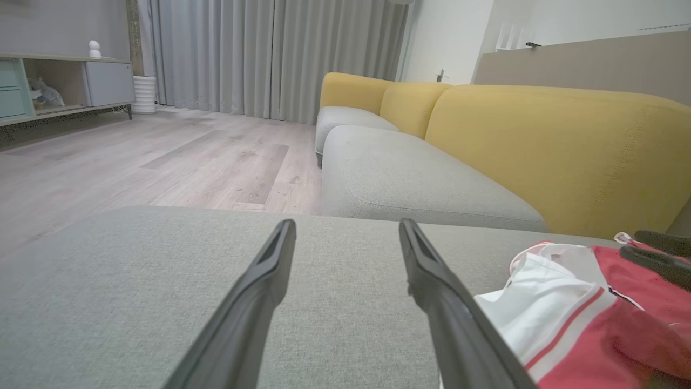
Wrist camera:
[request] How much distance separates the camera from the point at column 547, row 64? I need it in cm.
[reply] 115.3 centimetres.
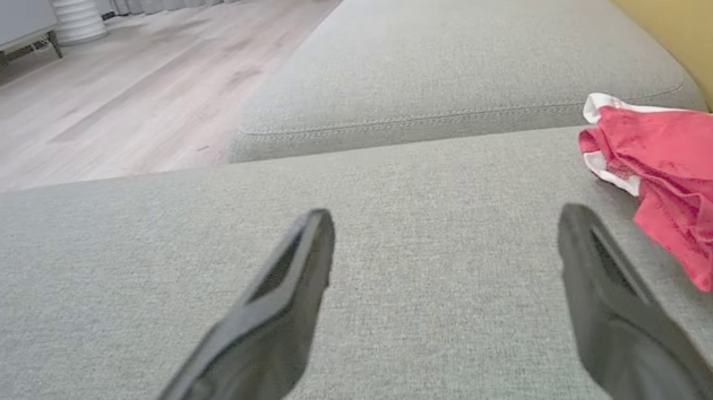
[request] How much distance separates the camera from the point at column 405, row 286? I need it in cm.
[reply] 27.3 centimetres.
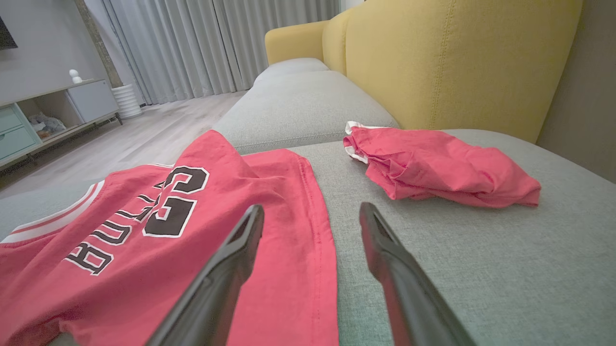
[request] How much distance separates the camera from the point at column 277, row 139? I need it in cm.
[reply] 59.6 centimetres.
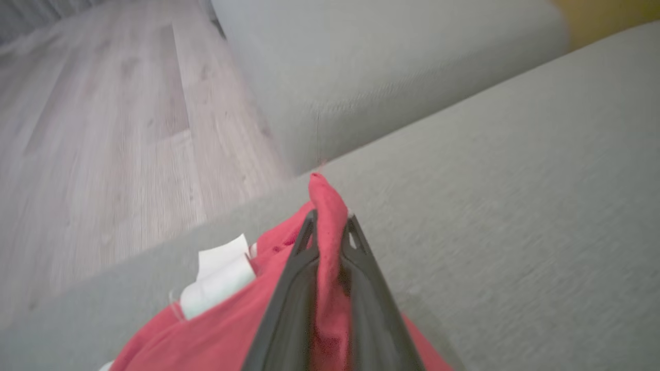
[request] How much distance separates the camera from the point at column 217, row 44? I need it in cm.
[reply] 126.3 centimetres.
